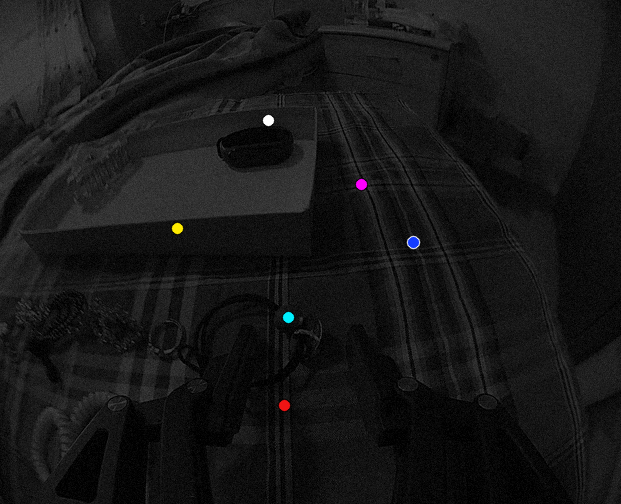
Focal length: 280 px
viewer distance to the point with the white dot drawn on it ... 24 cm
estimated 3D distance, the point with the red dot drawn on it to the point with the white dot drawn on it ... 23 cm
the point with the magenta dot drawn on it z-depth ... 19 cm
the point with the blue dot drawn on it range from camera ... 16 cm
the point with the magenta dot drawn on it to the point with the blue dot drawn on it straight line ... 6 cm
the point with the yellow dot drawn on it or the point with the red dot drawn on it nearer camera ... the point with the red dot drawn on it
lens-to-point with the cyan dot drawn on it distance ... 12 cm
